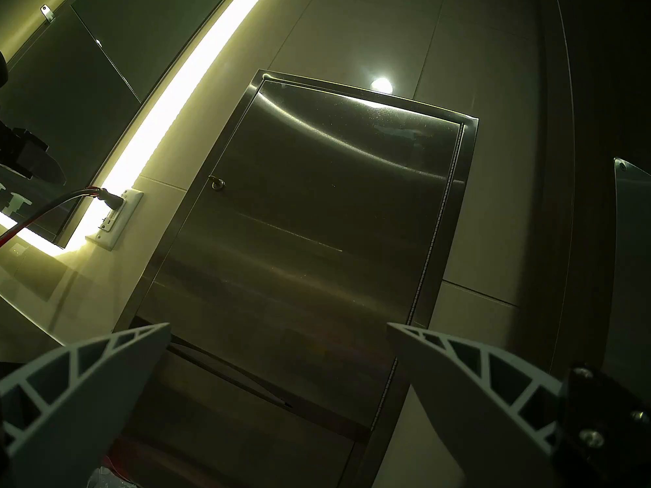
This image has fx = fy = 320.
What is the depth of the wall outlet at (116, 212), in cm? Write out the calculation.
Physical span ≈ 12.0 cm
Endpoints: (98, 244), (131, 188)
Apparent span = √((131 - 98)² + (244 - 188)²) = 65 px
Depth = focal length · physical span / apparent span = 320 · 12.0 / 65 = 59.1 cm
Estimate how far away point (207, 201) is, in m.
0.545
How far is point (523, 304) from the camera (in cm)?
41.3
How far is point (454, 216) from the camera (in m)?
0.468
